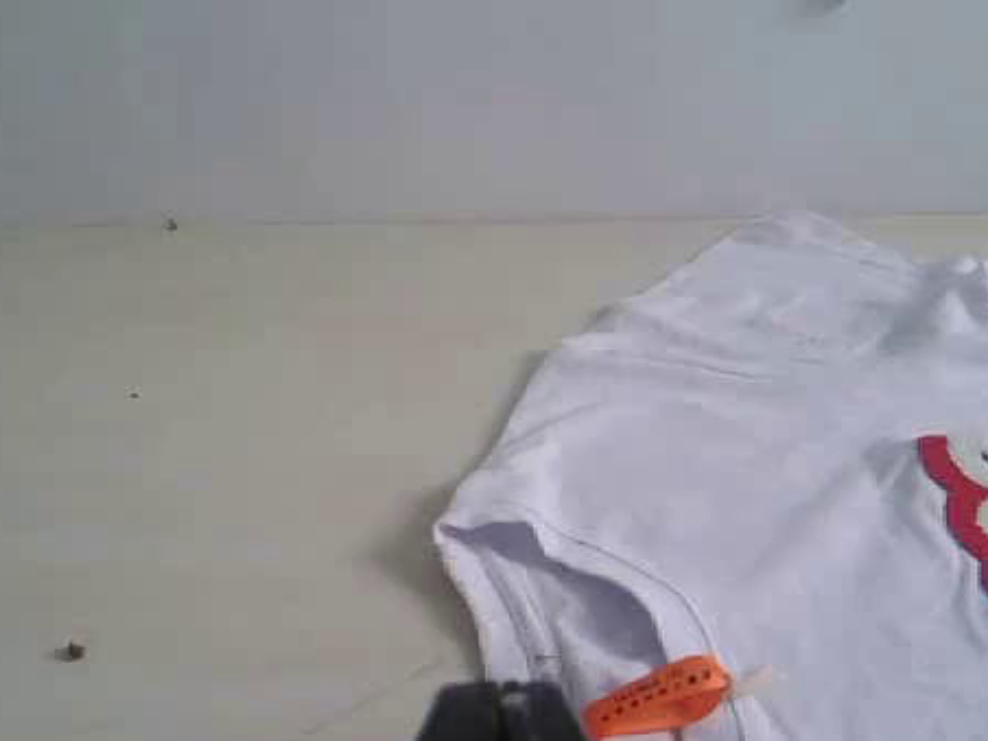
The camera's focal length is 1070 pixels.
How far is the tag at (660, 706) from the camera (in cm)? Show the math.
True span ≈ 1.8 cm
Endpoints: (646, 676), (673, 731)
Span in pixels = sqrt((673 - 646)^2 + (731 - 676)^2) = 61 px
Distance from the camera = focal length * true span / span in pixels = 1070 * 1.8 / 61 = 31.6 cm
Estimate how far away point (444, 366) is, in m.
0.503
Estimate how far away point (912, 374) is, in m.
0.482
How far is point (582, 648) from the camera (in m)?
0.355
